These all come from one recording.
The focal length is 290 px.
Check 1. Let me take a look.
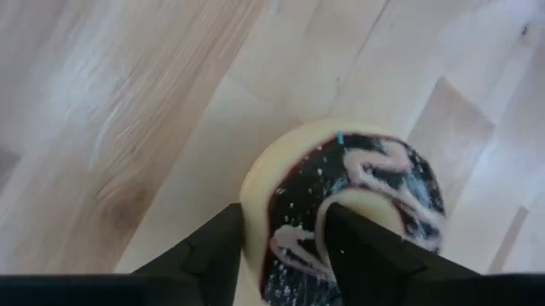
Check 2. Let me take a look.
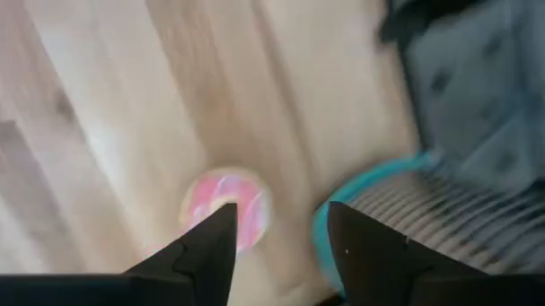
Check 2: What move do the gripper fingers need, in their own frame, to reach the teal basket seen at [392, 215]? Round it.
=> right 12 centimetres, then down 9 centimetres, then forward 15 centimetres
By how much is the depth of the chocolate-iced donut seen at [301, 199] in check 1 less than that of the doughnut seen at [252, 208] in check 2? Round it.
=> 18 centimetres
